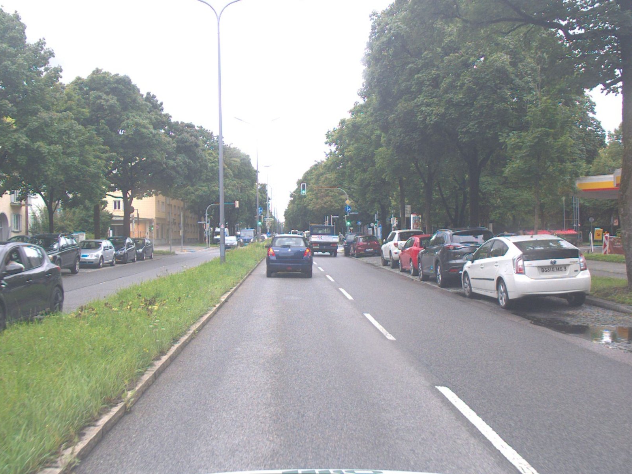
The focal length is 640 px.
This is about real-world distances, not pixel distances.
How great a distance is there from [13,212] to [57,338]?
172ft

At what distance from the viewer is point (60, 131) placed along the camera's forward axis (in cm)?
2767

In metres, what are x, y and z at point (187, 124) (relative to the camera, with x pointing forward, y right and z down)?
(51.33, -10.44, -8.70)

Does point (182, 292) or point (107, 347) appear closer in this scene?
point (107, 347)

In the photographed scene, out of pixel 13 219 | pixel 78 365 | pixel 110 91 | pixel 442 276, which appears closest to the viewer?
pixel 78 365

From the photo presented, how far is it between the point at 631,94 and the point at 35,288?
1261 centimetres

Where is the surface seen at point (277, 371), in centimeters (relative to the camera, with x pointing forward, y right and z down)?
(722, -43, 145)

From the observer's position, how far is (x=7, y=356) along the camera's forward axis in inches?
226

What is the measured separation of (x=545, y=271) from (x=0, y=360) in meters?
10.9

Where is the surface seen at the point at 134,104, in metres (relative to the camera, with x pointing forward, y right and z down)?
(42.27, -12.12, -8.47)

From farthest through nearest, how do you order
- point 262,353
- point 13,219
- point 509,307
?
point 13,219 → point 509,307 → point 262,353

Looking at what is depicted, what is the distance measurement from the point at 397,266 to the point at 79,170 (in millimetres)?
17200

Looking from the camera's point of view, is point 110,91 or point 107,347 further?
point 110,91

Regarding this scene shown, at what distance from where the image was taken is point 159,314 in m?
8.90

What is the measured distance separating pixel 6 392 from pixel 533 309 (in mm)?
11511

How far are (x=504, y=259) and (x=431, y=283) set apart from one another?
6882 mm

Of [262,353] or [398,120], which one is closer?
[262,353]

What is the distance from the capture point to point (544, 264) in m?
13.3

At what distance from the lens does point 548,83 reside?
16.8 metres

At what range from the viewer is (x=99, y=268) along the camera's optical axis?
108 feet

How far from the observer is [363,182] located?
148 feet

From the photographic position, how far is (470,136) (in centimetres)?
2160

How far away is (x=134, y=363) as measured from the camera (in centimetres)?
602
